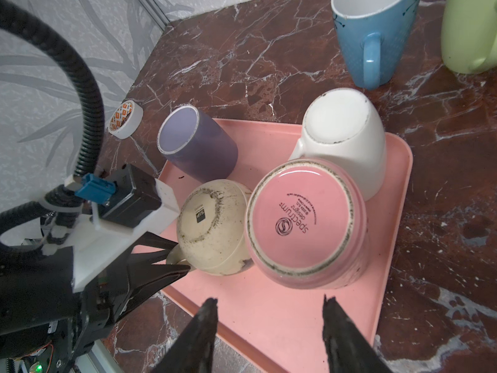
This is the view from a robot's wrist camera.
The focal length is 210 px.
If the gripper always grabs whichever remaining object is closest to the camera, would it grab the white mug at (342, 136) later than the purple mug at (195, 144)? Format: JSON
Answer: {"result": "no"}
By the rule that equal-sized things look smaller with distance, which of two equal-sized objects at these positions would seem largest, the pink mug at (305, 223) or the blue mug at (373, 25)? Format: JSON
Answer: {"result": "the pink mug"}
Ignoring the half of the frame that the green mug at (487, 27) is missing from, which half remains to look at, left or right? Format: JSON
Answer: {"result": "right"}
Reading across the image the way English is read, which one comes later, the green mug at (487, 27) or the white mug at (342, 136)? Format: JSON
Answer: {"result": "the green mug"}
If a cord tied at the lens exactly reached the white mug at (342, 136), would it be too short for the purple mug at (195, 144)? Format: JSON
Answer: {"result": "yes"}
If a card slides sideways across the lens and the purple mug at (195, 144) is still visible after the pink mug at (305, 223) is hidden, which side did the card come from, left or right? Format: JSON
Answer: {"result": "right"}
